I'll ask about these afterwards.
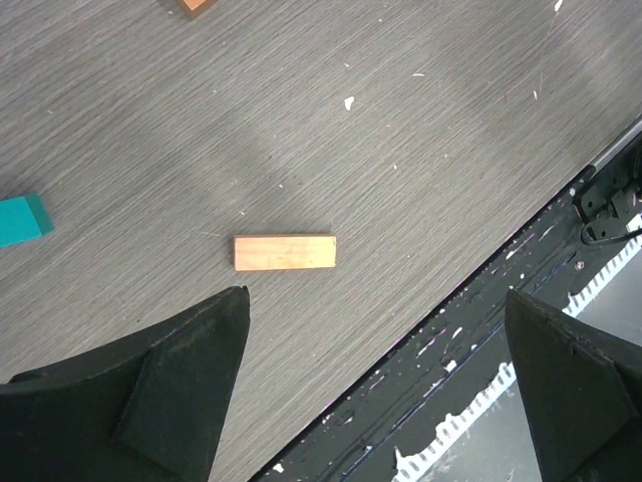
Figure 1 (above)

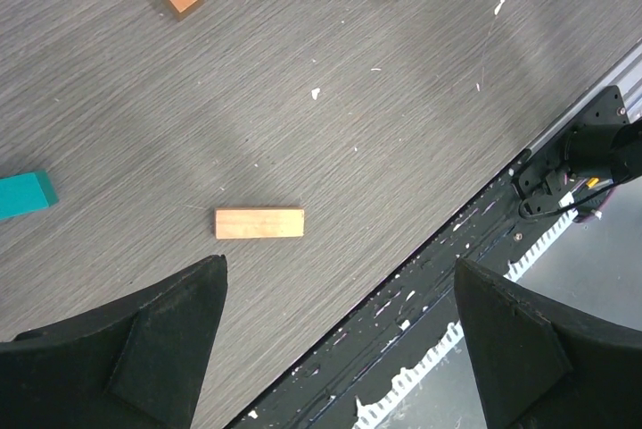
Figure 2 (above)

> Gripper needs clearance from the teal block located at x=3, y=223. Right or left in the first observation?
Right
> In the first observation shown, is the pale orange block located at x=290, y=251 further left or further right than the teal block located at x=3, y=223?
Right
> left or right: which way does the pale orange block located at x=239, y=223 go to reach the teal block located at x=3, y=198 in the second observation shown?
Left
